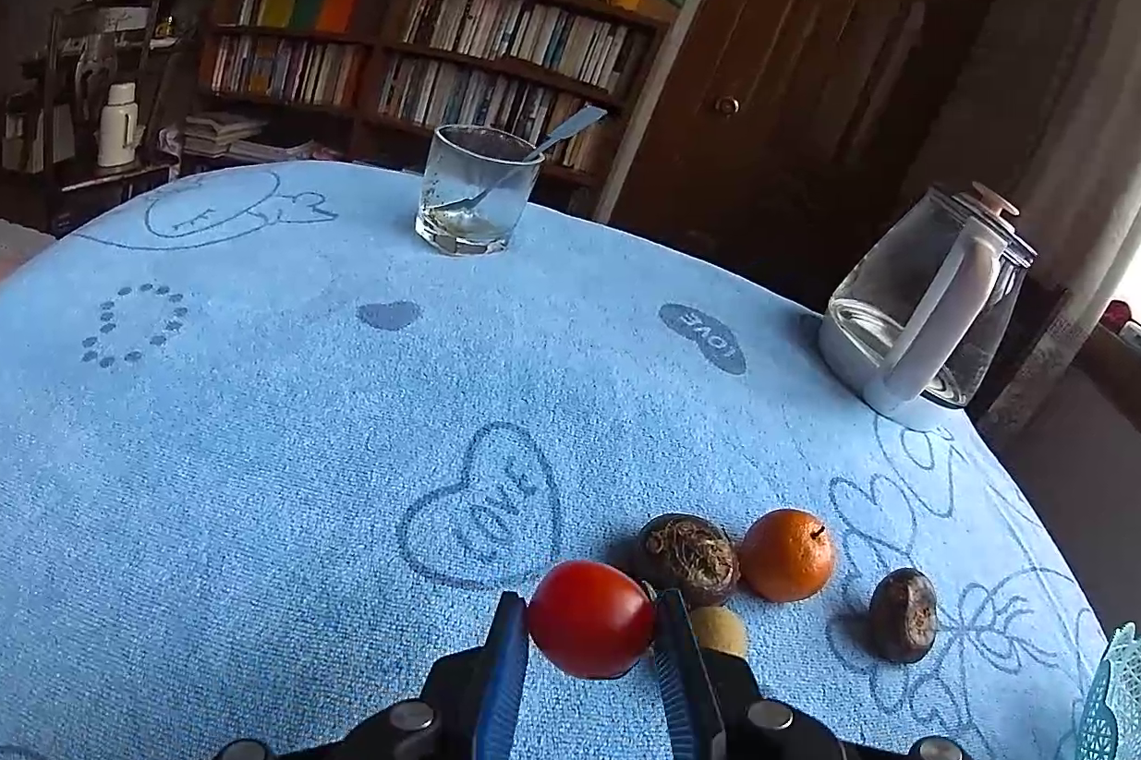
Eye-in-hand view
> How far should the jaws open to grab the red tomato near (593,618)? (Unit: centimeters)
2.7
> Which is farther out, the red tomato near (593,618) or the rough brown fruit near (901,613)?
rough brown fruit
